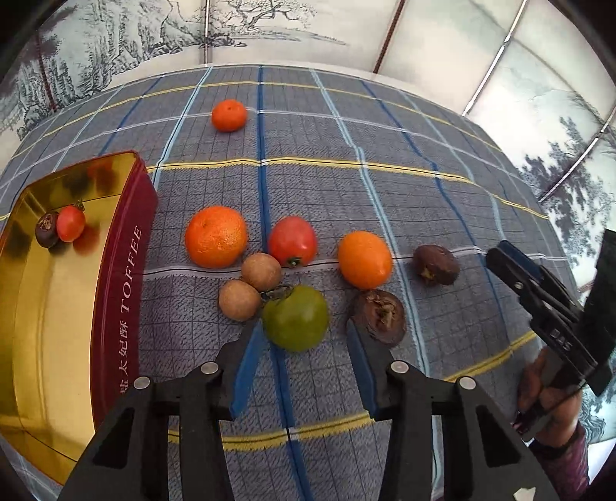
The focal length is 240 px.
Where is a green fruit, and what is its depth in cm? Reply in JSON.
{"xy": [297, 318], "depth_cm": 12.1}
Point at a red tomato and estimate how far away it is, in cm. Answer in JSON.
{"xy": [293, 241], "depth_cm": 14.5}
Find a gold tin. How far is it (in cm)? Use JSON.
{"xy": [127, 269], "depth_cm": 11.7}
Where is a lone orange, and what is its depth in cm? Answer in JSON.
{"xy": [228, 115], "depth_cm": 20.3}
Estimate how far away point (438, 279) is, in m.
0.161
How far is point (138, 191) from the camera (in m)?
0.130
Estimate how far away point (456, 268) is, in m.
0.160
